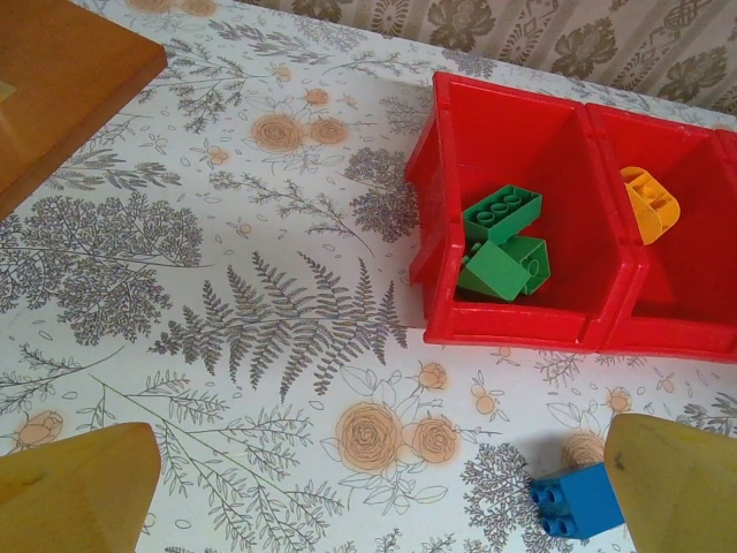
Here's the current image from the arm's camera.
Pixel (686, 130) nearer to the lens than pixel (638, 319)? no
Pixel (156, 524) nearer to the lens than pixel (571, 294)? yes
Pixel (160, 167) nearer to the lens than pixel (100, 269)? no
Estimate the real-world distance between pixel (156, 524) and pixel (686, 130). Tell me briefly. Somewhere around 44.9 centimetres.
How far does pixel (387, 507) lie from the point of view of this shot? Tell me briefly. The depth is 25.2 centimetres.
